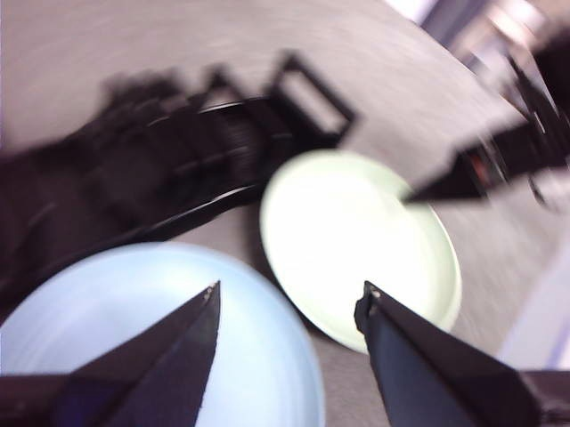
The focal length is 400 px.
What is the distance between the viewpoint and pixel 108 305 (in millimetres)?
286

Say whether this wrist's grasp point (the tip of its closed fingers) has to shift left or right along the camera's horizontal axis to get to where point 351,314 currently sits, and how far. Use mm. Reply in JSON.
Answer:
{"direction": "right", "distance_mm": 51}

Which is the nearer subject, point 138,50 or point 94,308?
point 94,308

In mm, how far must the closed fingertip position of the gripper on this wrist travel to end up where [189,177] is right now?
202

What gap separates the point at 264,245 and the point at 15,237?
0.617ft

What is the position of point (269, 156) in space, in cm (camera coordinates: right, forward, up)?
(-2.0, 36.5, 5.3)

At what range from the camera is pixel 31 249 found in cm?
25.4

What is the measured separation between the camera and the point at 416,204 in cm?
42.3

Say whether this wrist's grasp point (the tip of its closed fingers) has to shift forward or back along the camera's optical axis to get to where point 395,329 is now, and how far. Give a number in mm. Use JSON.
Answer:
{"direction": "back", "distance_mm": 24}

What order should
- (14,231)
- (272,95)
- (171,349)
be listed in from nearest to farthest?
(171,349), (14,231), (272,95)

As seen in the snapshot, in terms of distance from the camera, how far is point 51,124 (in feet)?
1.201

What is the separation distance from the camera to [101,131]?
0.340 m

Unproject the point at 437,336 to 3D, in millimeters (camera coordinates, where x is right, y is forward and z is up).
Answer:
(34, 93, -28)

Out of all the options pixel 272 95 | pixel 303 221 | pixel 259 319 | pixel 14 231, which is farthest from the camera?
pixel 272 95

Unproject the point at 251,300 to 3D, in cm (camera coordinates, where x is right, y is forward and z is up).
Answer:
(-3.1, 31.5, -6.7)

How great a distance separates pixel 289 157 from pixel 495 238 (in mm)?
288

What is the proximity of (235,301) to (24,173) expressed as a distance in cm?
16.7

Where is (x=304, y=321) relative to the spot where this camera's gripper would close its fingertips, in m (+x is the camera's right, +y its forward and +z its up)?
(0.009, 0.214, -0.060)

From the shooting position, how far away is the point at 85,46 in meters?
0.452

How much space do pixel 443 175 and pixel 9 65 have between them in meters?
0.427

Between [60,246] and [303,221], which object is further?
[303,221]

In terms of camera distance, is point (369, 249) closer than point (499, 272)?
Yes

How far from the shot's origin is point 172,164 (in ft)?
0.954

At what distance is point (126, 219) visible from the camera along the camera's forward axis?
315mm

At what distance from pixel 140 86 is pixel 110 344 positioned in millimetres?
199

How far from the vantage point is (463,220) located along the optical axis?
0.512 m

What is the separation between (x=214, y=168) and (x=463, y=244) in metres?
0.320
